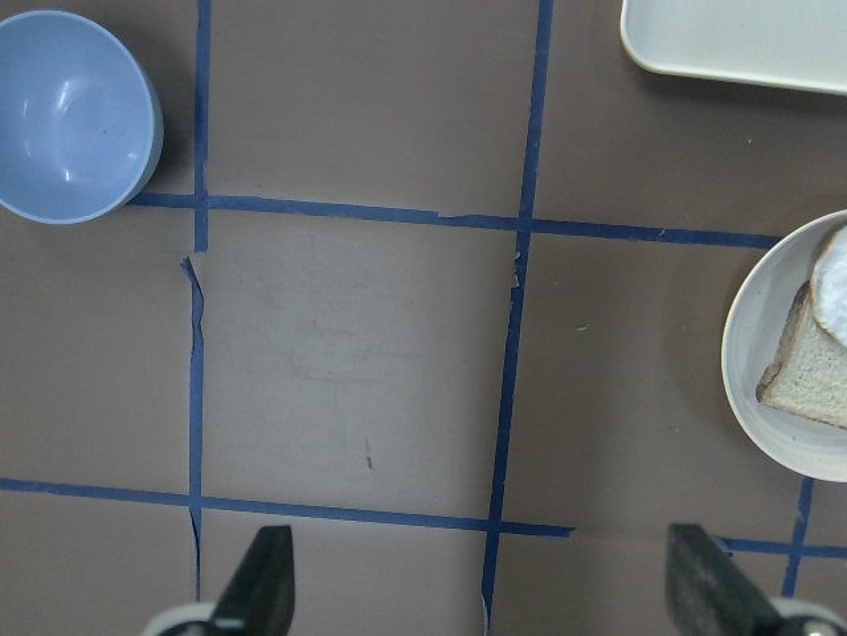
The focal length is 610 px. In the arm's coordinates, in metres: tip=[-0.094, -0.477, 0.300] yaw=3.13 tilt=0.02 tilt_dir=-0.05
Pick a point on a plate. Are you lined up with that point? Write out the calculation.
Plate: pixel (755, 359)
Spot straight below the gripper: (454, 350)
Offset right in the picture ≈ 0.222 m
Offset up in the picture ≈ -0.009 m
Picture right, in the arm's axes = (cos(yaw), sin(yaw)) = (cos(3.13), sin(3.13)) = (-1.000, 0.012)
Picture up, in the arm's axes = (-sin(yaw), cos(yaw)) = (-0.012, -1.000)
Move = offset right * picture right + offset up * picture up = 0.222 * (-1.000, 0.012) + (-0.009) * (-0.012, -1.000) = (-0.222, 0.012) m
New position = tip + move = (-0.094, -0.477) + (-0.222, 0.012) = (-0.316, -0.465) m
Length of the move = sqrt((-0.222)^2 + 0.012^2) = 0.222 m
Lined up (within 0.02 m)? 0.222 >= 0.02, so no
